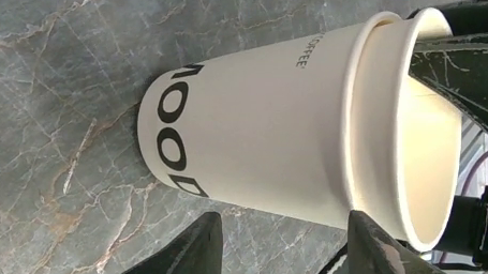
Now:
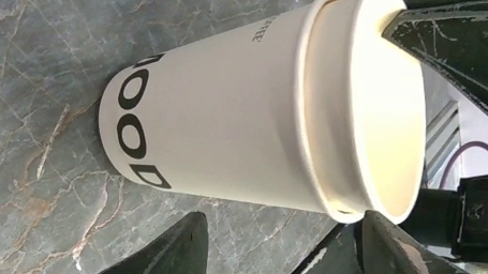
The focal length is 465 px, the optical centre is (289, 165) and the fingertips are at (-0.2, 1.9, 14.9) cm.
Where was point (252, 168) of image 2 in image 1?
[291, 186]
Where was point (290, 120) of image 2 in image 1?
[334, 143]
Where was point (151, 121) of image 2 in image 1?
[191, 135]
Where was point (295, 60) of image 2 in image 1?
[344, 84]
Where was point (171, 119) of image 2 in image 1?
[210, 134]
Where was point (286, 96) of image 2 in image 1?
[333, 120]
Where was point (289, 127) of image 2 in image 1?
[332, 150]
